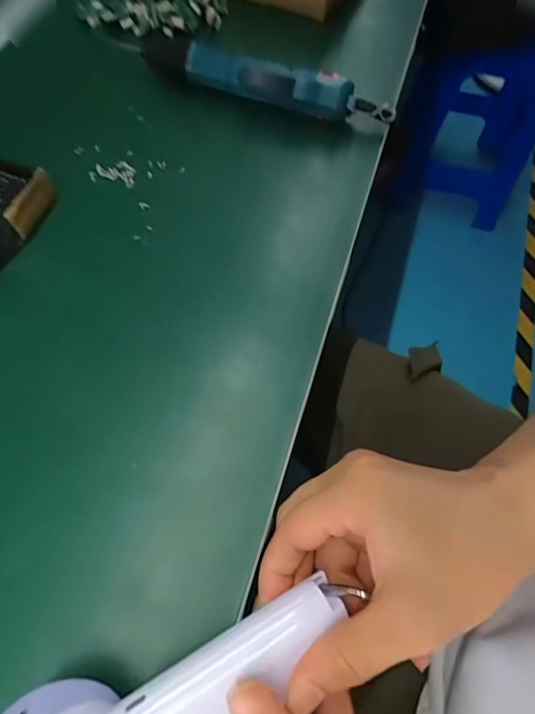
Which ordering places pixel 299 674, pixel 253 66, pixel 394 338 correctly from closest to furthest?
pixel 299 674 < pixel 253 66 < pixel 394 338

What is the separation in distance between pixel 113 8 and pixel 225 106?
18.1 centimetres

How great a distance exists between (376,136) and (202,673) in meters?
0.425

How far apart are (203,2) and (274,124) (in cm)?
16.7

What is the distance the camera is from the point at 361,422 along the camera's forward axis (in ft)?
1.473

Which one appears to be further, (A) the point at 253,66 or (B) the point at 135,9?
(B) the point at 135,9

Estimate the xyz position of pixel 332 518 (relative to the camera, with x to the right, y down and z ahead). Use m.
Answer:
(0.030, 0.075, 0.203)

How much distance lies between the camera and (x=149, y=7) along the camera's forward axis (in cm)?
43.9

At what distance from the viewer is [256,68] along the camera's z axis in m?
0.378

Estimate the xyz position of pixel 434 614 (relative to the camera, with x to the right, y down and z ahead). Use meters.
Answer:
(0.069, 0.106, 0.181)

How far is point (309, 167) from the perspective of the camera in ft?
1.383

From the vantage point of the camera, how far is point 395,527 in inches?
7.52

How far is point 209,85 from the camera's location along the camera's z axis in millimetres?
405

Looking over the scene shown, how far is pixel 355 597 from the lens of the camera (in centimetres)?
20.6

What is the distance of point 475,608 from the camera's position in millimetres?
184

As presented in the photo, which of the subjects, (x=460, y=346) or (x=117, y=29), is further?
(x=460, y=346)

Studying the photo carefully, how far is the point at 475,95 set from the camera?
4.517ft

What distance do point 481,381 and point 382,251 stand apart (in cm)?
87.6

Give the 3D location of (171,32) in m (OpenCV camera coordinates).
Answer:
(-0.097, -0.327, 0.441)

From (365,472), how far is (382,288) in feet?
5.108

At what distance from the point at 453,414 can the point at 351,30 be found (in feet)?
1.750

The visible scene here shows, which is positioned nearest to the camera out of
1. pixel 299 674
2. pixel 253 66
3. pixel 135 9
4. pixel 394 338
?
pixel 299 674

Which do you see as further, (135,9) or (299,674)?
(135,9)
